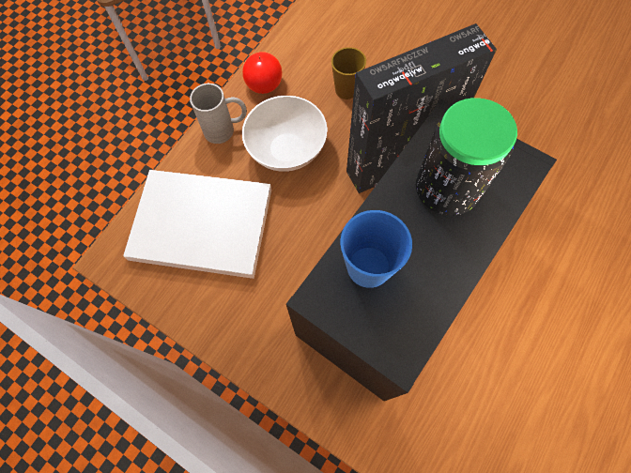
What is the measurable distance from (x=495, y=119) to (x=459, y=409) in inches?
19.30

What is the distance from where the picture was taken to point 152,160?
2.058m

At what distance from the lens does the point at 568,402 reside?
806 mm

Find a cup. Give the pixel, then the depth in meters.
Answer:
(375, 247), 0.642 meters

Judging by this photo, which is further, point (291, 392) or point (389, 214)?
point (291, 392)

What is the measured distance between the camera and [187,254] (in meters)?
0.879

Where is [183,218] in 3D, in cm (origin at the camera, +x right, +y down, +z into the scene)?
(-25.5, -3.5, 90.6)

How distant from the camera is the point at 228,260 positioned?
874 millimetres

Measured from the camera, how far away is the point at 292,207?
36.99 inches

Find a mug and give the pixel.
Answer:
(215,117)

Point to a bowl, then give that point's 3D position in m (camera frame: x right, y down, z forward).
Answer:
(284, 132), at (-0.065, -0.217, 0.997)

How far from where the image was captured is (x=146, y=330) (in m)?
1.788

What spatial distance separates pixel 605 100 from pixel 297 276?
73.1 cm

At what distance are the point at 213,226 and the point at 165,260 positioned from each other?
0.109 metres

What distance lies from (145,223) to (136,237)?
0.032m

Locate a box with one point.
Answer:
(410,98)

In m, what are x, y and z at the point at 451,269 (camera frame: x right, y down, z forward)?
(0.177, 0.044, 0.638)

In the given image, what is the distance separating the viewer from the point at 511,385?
816 millimetres

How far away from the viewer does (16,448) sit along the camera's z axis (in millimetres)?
1640

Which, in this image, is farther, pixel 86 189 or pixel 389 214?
pixel 86 189
